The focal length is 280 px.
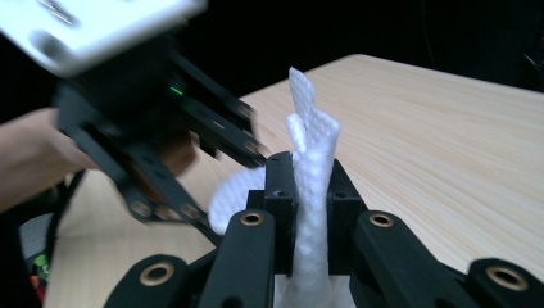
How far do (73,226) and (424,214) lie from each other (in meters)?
0.369

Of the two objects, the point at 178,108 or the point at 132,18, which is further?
the point at 178,108

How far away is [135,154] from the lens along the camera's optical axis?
5.26 inches

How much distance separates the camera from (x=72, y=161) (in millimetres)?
189

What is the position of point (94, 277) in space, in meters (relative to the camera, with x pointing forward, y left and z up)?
(0.253, 0.162, -0.113)

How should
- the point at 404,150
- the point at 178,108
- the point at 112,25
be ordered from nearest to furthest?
1. the point at 112,25
2. the point at 178,108
3. the point at 404,150

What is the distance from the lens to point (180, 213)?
5.06 inches

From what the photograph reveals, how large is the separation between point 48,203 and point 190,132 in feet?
0.842

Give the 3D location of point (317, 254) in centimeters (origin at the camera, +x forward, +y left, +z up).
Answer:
(7.9, -1.3, -2.8)

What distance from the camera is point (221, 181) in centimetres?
33.5

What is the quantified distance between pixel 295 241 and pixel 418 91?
42.8cm

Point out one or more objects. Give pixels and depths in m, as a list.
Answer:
- wet wipe [313,167]: 0.090 m
- table [436,128]: 0.342 m

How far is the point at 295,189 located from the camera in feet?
0.275

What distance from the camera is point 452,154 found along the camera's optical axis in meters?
0.300

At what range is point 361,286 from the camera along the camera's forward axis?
68mm

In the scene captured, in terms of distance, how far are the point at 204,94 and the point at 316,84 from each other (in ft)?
1.294

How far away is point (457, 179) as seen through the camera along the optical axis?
0.271m

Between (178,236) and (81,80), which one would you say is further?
(178,236)
